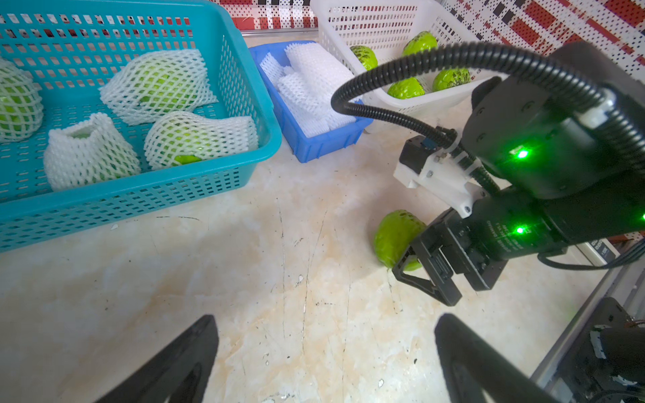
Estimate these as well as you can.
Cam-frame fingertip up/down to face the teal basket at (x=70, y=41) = up
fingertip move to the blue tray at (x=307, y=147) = left: 26 mm / up: 2 mm / forward: 263 mm
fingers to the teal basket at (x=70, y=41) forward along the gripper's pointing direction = 264 mm
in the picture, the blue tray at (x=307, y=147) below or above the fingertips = above
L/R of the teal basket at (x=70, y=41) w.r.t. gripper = left
